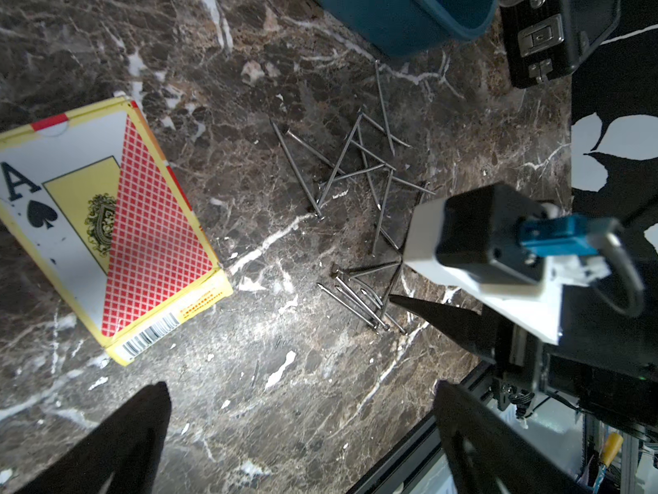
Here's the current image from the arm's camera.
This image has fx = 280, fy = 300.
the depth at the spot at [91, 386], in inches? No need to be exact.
About 5 in

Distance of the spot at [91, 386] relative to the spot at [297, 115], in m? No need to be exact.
About 0.20 m

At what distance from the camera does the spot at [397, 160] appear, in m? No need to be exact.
About 0.26 m

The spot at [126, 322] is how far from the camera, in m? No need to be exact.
About 0.13 m

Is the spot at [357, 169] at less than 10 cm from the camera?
Nope

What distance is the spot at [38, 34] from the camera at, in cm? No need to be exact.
About 11 cm

